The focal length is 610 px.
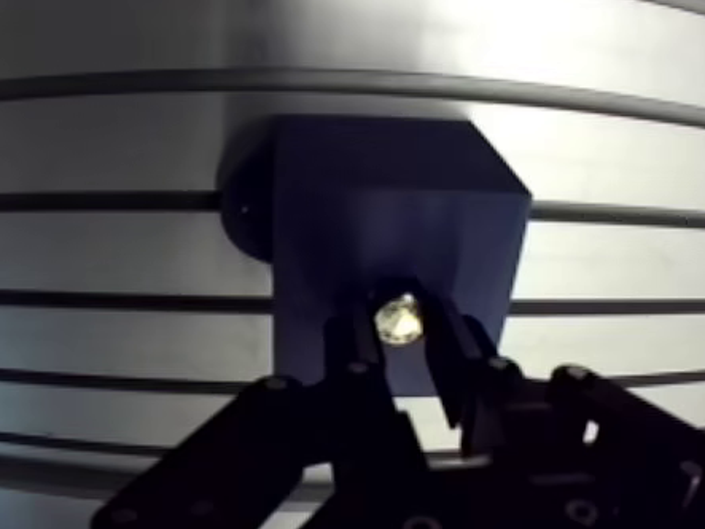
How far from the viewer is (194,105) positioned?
218 mm

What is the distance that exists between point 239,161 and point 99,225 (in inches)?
2.66

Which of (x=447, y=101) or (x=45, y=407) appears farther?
(x=45, y=407)

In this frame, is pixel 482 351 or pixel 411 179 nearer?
pixel 482 351

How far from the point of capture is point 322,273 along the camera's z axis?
0.18m

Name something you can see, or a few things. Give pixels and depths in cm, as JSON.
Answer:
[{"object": "tabletop", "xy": [672, 150], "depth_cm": 24.2}, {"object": "blue block", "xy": [393, 230], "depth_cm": 17.1}]

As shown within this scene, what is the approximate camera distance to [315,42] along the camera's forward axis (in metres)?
0.21

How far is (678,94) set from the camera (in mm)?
228

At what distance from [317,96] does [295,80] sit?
11mm

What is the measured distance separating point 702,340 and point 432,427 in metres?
0.16

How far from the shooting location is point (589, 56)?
8.60 inches

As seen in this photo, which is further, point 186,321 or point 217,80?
point 186,321

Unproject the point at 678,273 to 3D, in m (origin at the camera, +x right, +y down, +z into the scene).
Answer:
(0.165, 0.004, 0.276)

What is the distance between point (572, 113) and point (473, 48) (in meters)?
0.05

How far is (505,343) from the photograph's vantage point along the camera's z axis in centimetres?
28.9

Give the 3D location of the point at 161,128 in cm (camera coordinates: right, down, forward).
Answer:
(-7.2, -5.2, 22.2)

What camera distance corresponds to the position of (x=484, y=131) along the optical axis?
0.763 ft

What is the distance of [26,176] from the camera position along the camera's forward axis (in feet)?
0.74
